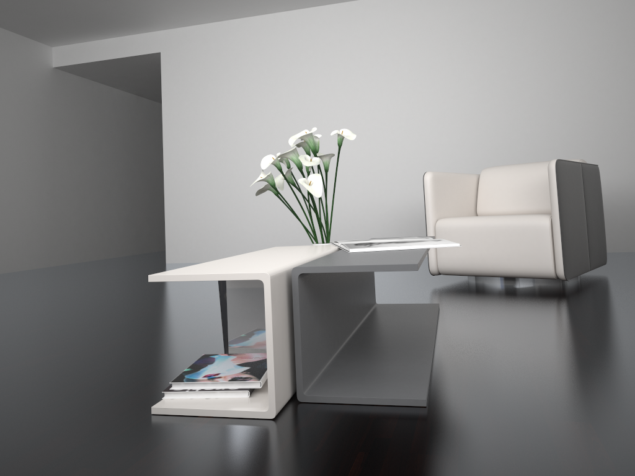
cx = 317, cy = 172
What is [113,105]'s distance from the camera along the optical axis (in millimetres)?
7299

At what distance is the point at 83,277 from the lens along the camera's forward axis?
182 inches

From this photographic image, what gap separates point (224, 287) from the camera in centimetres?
164

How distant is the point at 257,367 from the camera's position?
1.41 m

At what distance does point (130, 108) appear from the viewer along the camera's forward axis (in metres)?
7.68

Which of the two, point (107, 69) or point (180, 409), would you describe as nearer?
point (180, 409)

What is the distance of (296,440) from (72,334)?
1.50m

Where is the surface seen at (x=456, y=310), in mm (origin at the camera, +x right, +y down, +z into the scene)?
(594, 590, 2339)

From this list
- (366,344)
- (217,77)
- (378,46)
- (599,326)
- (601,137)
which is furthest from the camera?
(217,77)

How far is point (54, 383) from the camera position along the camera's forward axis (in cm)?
153

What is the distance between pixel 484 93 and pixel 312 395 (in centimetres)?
416

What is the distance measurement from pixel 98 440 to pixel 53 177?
224 inches

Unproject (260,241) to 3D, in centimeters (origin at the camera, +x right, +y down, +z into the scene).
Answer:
(-57, 69, 545)

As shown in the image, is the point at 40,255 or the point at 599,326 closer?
the point at 599,326

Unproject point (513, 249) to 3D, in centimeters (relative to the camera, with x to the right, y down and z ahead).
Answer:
(102, 40, 285)

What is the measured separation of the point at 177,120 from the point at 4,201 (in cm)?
190

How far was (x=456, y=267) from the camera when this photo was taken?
306 centimetres

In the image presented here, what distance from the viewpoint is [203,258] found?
561 centimetres

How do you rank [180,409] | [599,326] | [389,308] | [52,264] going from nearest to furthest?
[180,409] < [599,326] < [389,308] < [52,264]

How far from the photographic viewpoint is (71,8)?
520 centimetres

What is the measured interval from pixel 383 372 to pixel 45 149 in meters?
5.70

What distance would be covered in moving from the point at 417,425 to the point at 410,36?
4485mm

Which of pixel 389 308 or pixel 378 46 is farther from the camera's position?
pixel 378 46
